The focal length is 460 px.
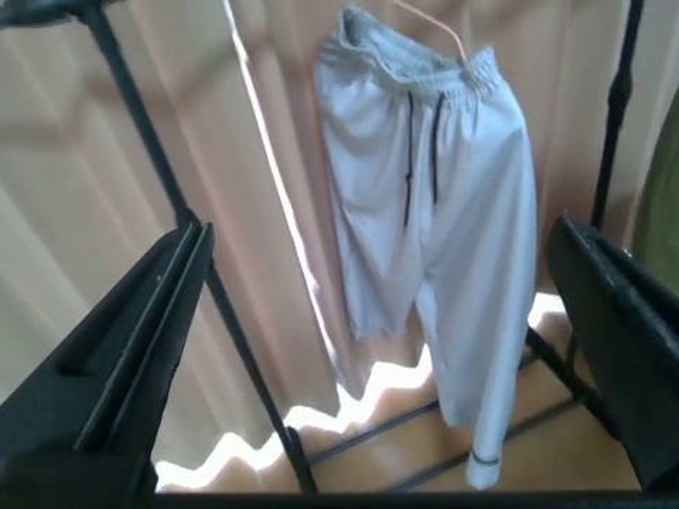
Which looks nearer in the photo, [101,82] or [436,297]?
[101,82]

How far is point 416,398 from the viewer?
128.3 cm

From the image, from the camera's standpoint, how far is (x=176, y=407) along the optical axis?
3.553 ft

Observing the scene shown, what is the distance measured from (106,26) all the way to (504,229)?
0.481m

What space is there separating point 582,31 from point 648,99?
0.955 ft

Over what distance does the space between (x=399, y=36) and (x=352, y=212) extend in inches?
12.52

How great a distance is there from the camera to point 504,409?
0.744 metres

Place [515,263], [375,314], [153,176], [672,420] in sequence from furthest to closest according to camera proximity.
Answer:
[375,314]
[153,176]
[515,263]
[672,420]

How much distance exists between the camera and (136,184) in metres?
0.741

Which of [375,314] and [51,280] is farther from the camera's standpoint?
[375,314]

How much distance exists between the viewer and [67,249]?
0.755 meters

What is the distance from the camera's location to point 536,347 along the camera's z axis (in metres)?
1.327

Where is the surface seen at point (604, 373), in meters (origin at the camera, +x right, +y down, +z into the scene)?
(0.073, 0.033, 0.126)

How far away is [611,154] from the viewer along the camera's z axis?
0.852 m

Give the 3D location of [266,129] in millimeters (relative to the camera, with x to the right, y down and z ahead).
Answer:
(-119, -205, 757)

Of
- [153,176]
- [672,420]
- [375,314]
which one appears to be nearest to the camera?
[672,420]

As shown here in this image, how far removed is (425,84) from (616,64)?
673 millimetres

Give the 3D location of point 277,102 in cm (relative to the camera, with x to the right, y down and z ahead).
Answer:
(-9.7, -23.9, 72.7)

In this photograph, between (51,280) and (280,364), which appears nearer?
(51,280)

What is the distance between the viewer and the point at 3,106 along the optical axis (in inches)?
24.65

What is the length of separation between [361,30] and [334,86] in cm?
11.2

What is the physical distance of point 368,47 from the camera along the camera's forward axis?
626 millimetres

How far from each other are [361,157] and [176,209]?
309 millimetres
